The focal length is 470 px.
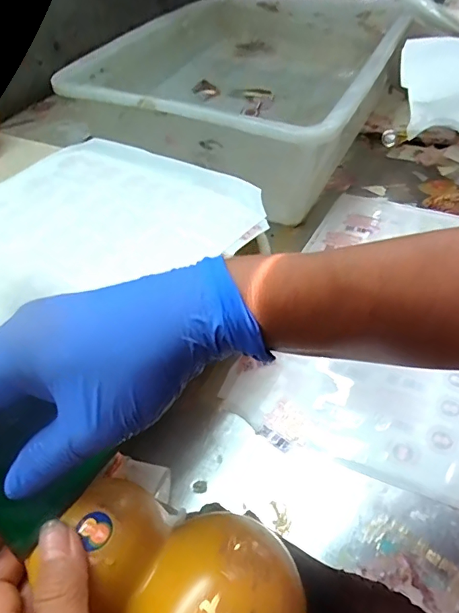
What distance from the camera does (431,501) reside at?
35.7 cm

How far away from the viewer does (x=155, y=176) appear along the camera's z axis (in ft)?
1.565

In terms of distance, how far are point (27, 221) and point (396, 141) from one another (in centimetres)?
59.6

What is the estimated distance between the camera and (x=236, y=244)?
0.405m

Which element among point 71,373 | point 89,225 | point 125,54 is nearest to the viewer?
point 71,373

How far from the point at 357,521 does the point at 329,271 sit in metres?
0.243

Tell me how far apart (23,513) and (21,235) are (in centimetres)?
26.7

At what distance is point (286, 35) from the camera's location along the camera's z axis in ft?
2.650

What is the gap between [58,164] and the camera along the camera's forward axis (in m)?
0.509

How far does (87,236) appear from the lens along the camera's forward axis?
0.409 meters

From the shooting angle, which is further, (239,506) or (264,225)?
(264,225)

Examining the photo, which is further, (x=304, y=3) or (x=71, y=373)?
(x=304, y=3)

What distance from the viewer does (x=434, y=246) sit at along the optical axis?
0.725ft

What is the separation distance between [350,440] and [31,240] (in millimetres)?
322

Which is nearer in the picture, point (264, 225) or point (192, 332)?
point (192, 332)

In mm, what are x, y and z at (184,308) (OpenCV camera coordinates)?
(-18, 1, 186)

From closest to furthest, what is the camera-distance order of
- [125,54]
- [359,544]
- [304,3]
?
[359,544], [125,54], [304,3]

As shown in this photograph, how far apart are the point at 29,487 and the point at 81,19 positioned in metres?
0.991

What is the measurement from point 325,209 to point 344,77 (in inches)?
6.90

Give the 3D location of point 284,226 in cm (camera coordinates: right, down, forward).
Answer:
(7.1, -10.4, 61.8)

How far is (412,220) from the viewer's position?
24.38 inches

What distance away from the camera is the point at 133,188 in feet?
1.496

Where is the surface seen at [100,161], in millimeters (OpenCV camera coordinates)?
(-134, -150, 504)
